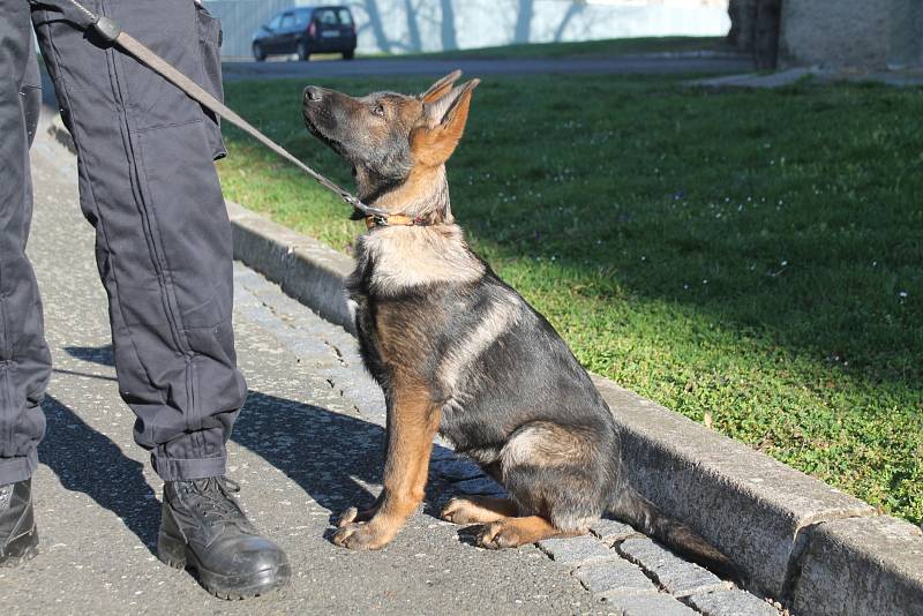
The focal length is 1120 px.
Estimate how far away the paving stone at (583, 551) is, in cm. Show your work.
Opposite edges: (539, 543), (617, 556)
Actual size ≈ 23.1 cm
Size in the image = √((617 − 539)² + (556 − 543)²) = 79 px
Distance = focal length × actual size ÷ size in the image = 1120 × 23.1 ÷ 79 = 327.5 cm
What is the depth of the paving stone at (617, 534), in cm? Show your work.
Opposite edges: (592, 528), (637, 533)
Actual size ≈ 13.9 cm
Size in the image = √((637 − 592)² + (533 − 528)²) = 45 px
Distance = focal length × actual size ÷ size in the image = 1120 × 13.9 ÷ 45 = 346.0 cm
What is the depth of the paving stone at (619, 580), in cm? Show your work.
Opposite edges: (574, 571), (655, 588)
Actual size ≈ 22.9 cm
Size in the image = √((655 − 574)² + (588 − 571)²) = 83 px
Distance = focal length × actual size ÷ size in the image = 1120 × 22.9 ÷ 83 = 309.0 cm
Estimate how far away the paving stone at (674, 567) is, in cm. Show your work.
Opposite edges: (629, 537), (724, 588)
Actual size ≈ 30.1 cm
Size in the image = √((724 − 629)² + (588 − 537)²) = 108 px
Distance = focal length × actual size ÷ size in the image = 1120 × 30.1 ÷ 108 = 312.1 cm
